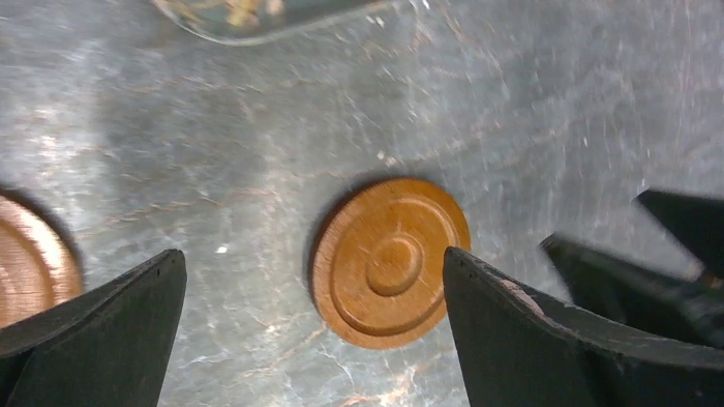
> Quick check: fingertips to the orange-brown coaster @ (391, 231), along the approach axis, how far, in inches? Digits only.
3.0
> What's the horizontal offset of the orange-brown coaster @ (391, 231) from the tool tip in this view, in inches? Digits only. Count right as positive.
1.9
